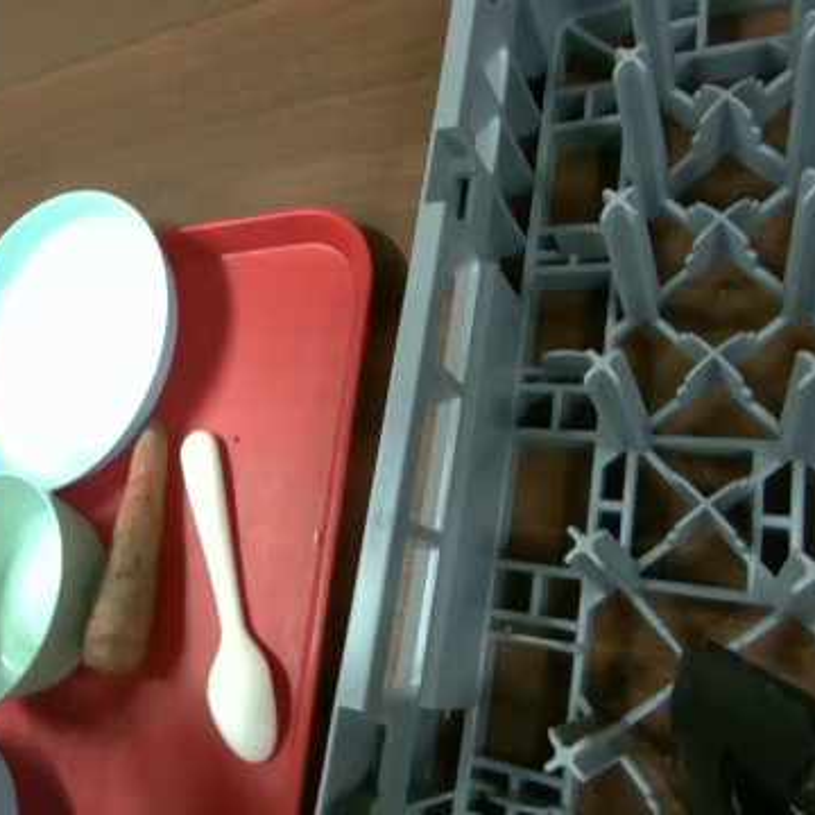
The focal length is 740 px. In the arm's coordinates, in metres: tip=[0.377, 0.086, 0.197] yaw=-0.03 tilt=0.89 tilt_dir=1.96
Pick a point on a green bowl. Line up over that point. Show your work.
Green bowl: at (5, 562)
Going straight down, the gripper lands at: (570, 684)
Error right in the image ≈ -0.305 m
Error up in the image ≈ 0.062 m
Image right, in the arm's axes = (cos(yaw), sin(yaw)) = (cos(-0.03), sin(-0.03)) = (1.000, -0.030)
Image up, in the arm's axes = (-sin(yaw), cos(yaw)) = (0.030, 1.000)
Move = error right · image right + error up · image up = -0.305 · (1.000, -0.030) + 0.062 · (0.030, 1.000) = (-0.303, 0.071) m
Target = tip + move = (0.377, 0.086) + (-0.303, 0.071) = (0.074, 0.157) m
Length of the move = √((-0.303)² + 0.071²) = 0.311 m
Lined up before moving (within 0.02 m)? 0.311 ≥ 0.02, so no
